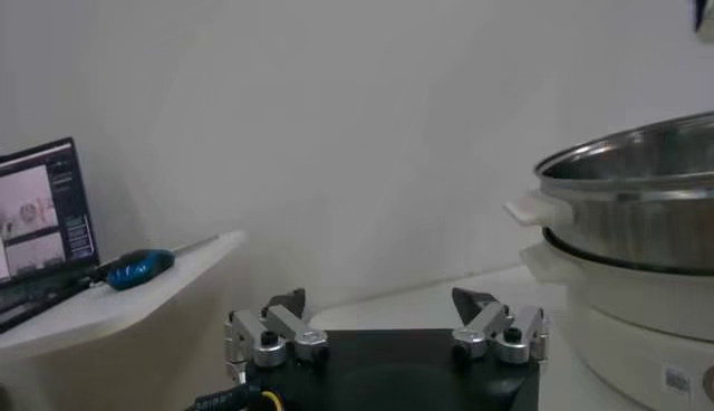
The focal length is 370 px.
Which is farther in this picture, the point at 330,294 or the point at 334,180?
the point at 330,294

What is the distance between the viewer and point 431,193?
682mm

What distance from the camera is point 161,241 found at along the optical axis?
75.8 centimetres

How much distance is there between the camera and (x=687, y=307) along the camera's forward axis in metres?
0.266

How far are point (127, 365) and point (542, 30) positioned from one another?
3.575 feet

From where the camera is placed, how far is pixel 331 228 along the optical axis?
71.6 cm

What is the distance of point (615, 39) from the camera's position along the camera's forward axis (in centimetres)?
59.5

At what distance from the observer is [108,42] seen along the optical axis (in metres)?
0.689

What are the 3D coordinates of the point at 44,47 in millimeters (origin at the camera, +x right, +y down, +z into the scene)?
(-615, -313, 705)

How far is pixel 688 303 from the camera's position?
26.4 centimetres

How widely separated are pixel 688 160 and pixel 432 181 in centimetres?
35.6

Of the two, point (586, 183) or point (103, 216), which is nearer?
point (586, 183)

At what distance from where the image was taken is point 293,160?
2.284ft

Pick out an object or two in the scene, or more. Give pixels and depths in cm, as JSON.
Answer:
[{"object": "laptop screen", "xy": [44, 219], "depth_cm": 67.8}]

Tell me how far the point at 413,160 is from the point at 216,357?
1.975 feet

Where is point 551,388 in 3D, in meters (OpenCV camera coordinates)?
(0.202, 0.189, 0.383)

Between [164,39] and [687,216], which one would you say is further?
[164,39]

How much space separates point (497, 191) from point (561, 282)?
34.2cm
